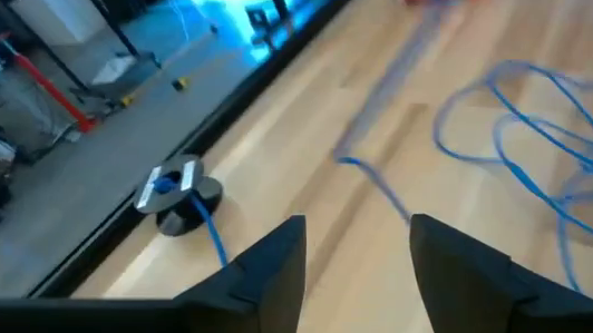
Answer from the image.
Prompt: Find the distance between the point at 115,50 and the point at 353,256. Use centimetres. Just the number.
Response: 388.2

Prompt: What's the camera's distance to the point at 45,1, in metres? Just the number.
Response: 3.301

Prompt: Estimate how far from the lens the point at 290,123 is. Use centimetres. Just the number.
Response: 37.9

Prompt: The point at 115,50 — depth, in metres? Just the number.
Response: 3.515

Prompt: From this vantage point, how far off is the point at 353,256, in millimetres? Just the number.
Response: 241

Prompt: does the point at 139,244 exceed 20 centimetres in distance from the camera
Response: yes

